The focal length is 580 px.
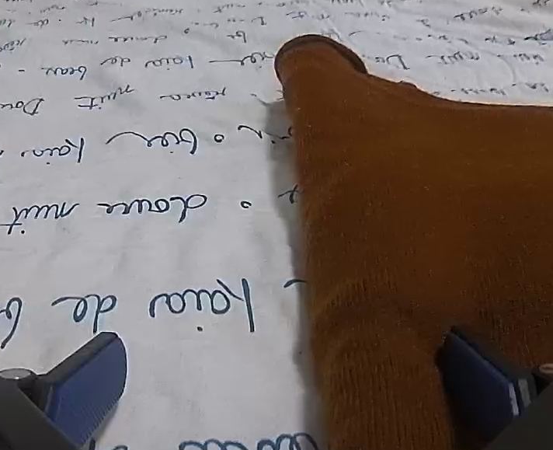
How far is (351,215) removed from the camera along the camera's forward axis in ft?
0.629

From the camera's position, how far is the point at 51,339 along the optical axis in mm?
182

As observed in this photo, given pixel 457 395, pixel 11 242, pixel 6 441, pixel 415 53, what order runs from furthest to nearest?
pixel 415 53 → pixel 11 242 → pixel 457 395 → pixel 6 441

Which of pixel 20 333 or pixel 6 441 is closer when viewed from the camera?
pixel 6 441

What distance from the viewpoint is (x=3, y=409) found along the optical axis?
0.084m

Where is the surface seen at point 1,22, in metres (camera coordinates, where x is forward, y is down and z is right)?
(0.507, -0.199, -0.275)

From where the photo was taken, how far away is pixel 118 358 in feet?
0.465

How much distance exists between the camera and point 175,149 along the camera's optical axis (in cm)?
29.9

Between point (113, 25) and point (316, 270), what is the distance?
0.408 metres

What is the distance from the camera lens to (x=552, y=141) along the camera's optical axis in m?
0.242

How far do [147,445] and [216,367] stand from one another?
0.115 feet

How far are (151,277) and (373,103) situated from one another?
138mm

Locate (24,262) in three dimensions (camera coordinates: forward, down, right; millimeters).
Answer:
(218, 16, -101)

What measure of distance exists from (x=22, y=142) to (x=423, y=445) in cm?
28.0

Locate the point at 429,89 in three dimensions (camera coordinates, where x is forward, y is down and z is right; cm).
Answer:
(38.1, -9.2, 10.4)

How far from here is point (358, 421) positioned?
4.86 inches

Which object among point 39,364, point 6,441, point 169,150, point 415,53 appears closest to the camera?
point 6,441

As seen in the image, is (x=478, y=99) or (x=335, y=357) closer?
(x=335, y=357)

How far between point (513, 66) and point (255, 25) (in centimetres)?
22.7

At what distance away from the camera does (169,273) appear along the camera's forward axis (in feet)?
0.697

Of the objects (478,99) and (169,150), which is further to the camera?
(478,99)

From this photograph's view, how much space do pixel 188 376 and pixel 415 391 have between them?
0.241ft

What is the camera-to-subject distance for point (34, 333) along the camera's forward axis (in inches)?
7.23
